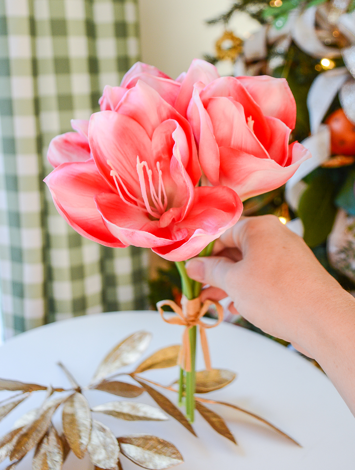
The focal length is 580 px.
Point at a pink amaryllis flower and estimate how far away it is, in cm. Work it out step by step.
Pixel: (142, 182)
Edge pixels: (74, 124), (218, 235)
Apparent span = sqrt((218 - 74)^2 + (235 - 124)^2) = 182 px
Physical span: about 15.3 cm
Depth = focal length * physical span / apparent span = 580 * 15.3 / 182 = 48.8 cm
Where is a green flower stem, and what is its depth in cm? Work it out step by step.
Pixel: (191, 376)
Edge pixels: (187, 418), (209, 243)
Apparent span = sqrt((209 - 187)^2 + (418 - 243)^2) = 176 px
Physical span: about 18.5 cm
Depth = focal length * physical span / apparent span = 580 * 18.5 / 176 = 61.0 cm
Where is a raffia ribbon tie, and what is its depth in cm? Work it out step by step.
Pixel: (190, 321)
Edge pixels: (186, 297), (190, 371)
Apparent span = sqrt((190 - 186)^2 + (371 - 297)^2) = 74 px
Physical span: about 7.7 cm
Depth = focal length * physical span / apparent span = 580 * 7.7 / 74 = 60.4 cm
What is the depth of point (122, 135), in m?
0.495
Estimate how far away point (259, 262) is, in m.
0.561
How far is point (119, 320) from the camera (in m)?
0.868
